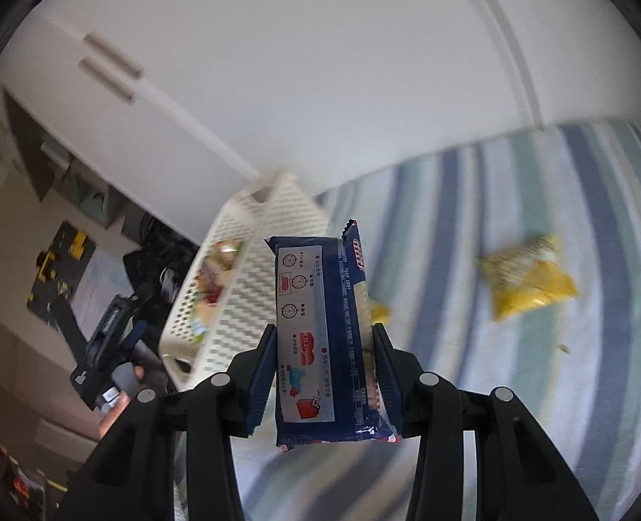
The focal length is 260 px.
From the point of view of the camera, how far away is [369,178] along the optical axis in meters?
0.342

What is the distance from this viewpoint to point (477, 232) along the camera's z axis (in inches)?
7.78

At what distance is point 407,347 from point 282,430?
0.134 metres

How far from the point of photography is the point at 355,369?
0.101 metres

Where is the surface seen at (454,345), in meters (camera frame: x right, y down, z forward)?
(0.099, 0.063, 0.167)

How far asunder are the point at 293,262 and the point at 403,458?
0.517ft

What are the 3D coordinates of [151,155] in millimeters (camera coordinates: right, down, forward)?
(-359, -222, 433)

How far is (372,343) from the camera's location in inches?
4.27

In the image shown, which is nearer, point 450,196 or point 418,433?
point 418,433

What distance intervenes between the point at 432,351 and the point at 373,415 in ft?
0.355

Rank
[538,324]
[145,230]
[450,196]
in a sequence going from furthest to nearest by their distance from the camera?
1. [145,230]
2. [450,196]
3. [538,324]

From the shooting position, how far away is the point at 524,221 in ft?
0.549

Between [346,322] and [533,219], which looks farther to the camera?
[533,219]

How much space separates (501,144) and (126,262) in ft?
6.824

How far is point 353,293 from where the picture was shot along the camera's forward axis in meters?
0.124

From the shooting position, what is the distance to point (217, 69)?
0.826 feet

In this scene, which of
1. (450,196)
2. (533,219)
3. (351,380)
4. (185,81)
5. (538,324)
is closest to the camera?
(351,380)

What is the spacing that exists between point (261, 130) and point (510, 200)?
329 mm

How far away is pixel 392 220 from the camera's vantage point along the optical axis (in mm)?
276

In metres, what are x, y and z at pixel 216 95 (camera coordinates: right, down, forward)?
(-0.148, -0.233, 0.291)

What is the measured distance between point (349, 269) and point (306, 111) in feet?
0.831

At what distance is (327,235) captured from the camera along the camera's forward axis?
33.9cm

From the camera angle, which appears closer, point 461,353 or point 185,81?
point 461,353
